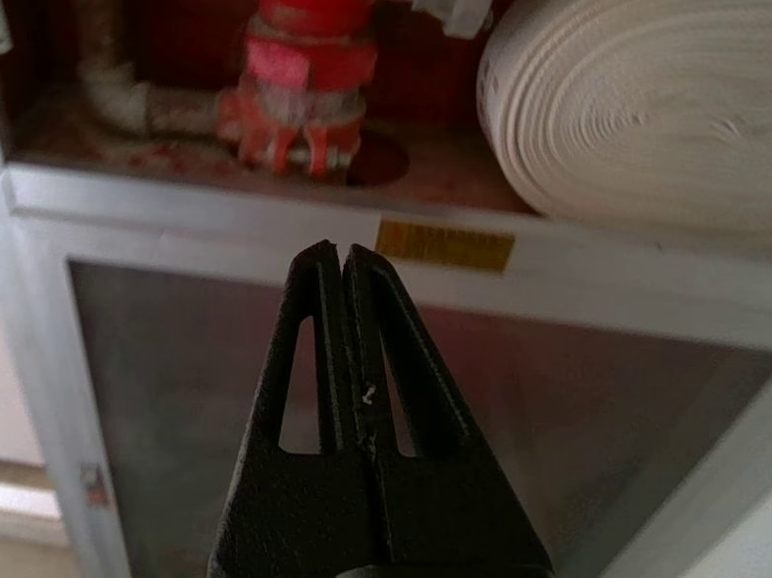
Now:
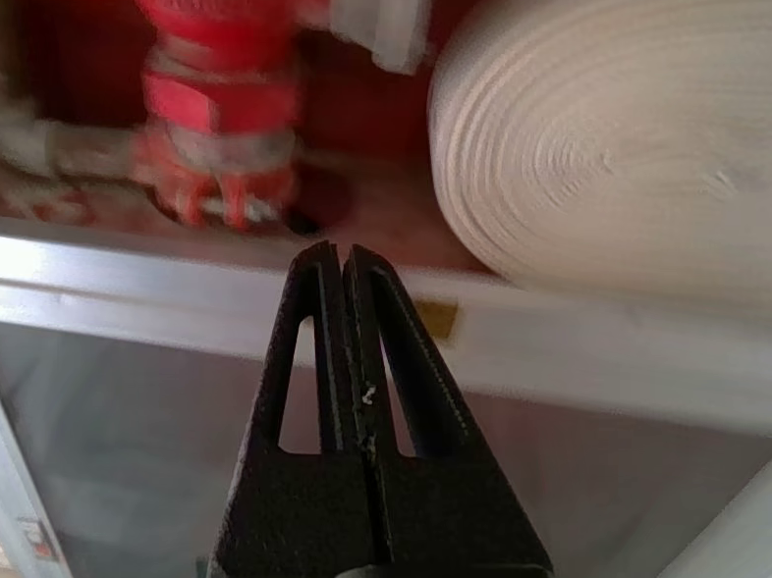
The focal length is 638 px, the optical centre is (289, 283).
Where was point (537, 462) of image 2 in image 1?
[568, 388]
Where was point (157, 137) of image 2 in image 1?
[248, 96]
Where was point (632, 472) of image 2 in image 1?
[649, 395]
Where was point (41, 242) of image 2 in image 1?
[150, 185]
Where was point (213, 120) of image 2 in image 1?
[306, 78]
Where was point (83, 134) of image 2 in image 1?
[175, 96]
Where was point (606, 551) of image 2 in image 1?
[621, 476]
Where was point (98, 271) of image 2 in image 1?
[197, 212]
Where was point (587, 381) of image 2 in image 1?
[618, 307]
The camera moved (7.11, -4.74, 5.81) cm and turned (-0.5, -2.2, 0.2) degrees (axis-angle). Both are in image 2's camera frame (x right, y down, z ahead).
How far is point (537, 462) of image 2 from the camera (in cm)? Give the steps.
Same point in image 1: (568, 388)
Lens distortion: small
With the camera's turn undone = (568, 388) rotated by (0.5, 2.2, -0.2) degrees = (598, 383)
Disparity in y = 383 - 462 = -79 px
Pixels from centre = 383 - 283 = 100 px
Depth = (focal length × move down - pixels from centre × move ahead) / disparity = (638 × (-4.74) - 100 × 5.81) / (-79) = (-3024.12 - 581) / (-79) = -3605.12 / (-79) = 45.6 cm
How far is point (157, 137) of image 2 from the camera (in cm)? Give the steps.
Same point in image 1: (248, 96)
Lens distortion: small
With the camera's turn undone = (248, 96) rotated by (0.5, 2.2, -0.2) degrees = (272, 90)
Disparity in x = 272 - 157 = 115 px
Pixels from centre = 272 - 289 = -17 px
Depth = (focal length × move right - pixels from centre × move ahead) / disparity = (638 × 7.11 - (-17) × 5.81) / 115 = (4536.18 - (-98.77)) / 115 = 4634.95 / 115 = 40.3 cm
